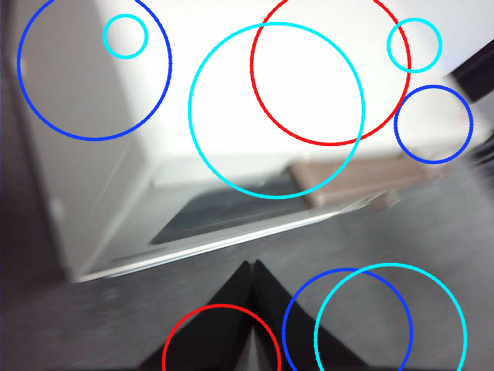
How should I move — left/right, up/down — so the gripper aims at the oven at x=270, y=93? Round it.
1 centimetre to the right; 5 centimetres up
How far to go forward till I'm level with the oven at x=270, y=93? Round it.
roughly 7 centimetres
